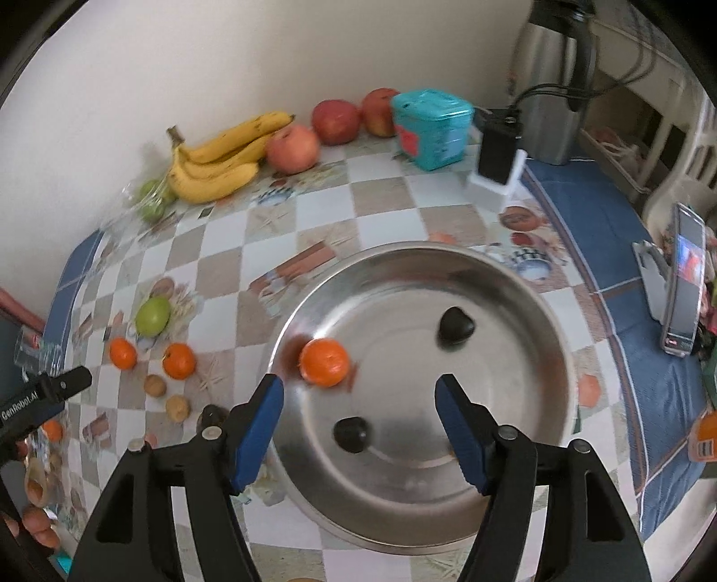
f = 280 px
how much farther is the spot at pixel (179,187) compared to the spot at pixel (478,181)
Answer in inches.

3.3

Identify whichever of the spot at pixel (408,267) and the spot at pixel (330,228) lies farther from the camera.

spot at pixel (330,228)

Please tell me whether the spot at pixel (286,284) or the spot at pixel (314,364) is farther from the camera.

spot at pixel (286,284)

